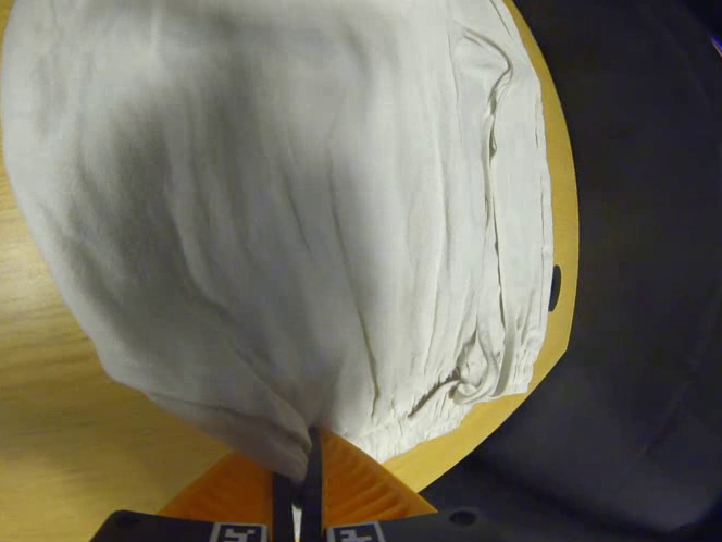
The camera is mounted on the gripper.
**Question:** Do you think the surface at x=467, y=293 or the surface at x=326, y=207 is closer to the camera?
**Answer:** The surface at x=326, y=207.

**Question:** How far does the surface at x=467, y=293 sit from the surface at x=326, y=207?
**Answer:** 10.4 centimetres.

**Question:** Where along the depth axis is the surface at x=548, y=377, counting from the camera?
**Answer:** 47.8 centimetres.

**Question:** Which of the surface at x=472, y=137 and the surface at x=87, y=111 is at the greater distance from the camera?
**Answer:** The surface at x=472, y=137.

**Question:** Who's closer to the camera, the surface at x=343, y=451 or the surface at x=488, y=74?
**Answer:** The surface at x=343, y=451.

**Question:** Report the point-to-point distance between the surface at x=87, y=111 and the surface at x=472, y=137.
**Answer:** 19.1 centimetres.

